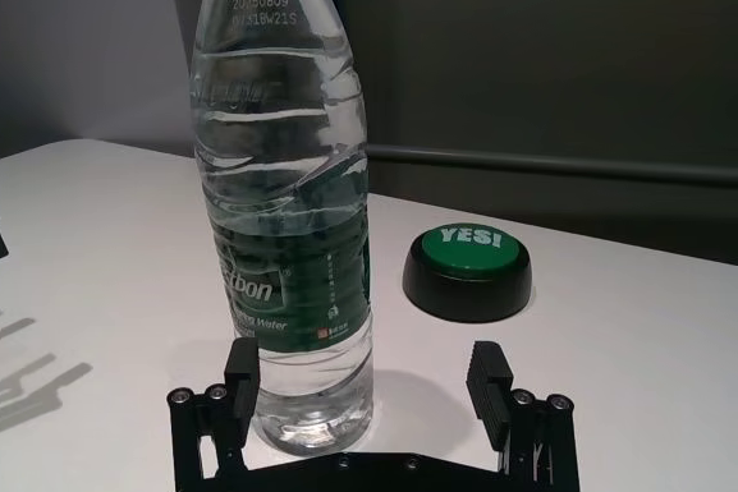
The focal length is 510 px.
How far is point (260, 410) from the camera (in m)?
0.243
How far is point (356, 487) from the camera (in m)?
0.108
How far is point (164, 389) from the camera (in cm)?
29.1
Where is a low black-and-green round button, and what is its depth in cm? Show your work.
Pixel: (466, 274)
Edge pixels: (404, 272), (530, 272)
Span in pixels = 530 - 404 = 126 px
Real span ~ 8.1 cm
Depth = focal length * real span / span in pixels = 510 * 8.1 / 126 = 32.8 cm
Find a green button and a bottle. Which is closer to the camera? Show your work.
Green button: at (463, 248), depth ~ 33.1 cm
Bottle: at (279, 114), depth ~ 15.6 cm
Comparison: 15.6 < 33.1
Closer: bottle
